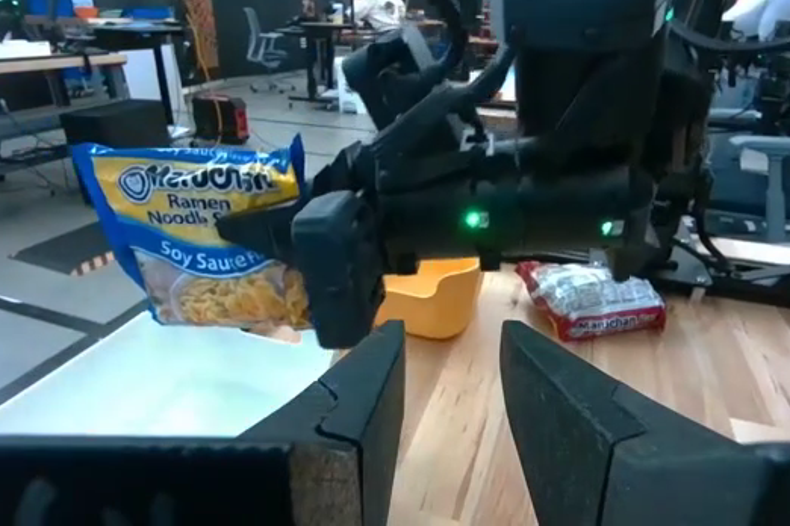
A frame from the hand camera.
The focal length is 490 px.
To drag the blue-fronted noodle packet located at (164, 191) away from the centre of the photo, which way should it be pulled, right or left? left
With view-space z negative in front of the camera, would the blue-fronted noodle packet located at (164, 191) or the red Maruchan noodle packet located at (595, 307) have a z of smaller magnitude? Answer the red Maruchan noodle packet located at (595, 307) or the blue-fronted noodle packet located at (164, 191). the blue-fronted noodle packet
Which would survive longer if the image were gradually cropped from the left: the blue-fronted noodle packet located at (164, 191) or the red Maruchan noodle packet located at (595, 307)? the red Maruchan noodle packet
Swinging the camera left or right would put the red Maruchan noodle packet located at (595, 307) closer to the centre of view. Which is it? right
Were both items moved onto the same ray from the camera without changing their distances, which would be the occluded one, the blue-fronted noodle packet located at (164, 191) or the red Maruchan noodle packet located at (595, 307)? the red Maruchan noodle packet
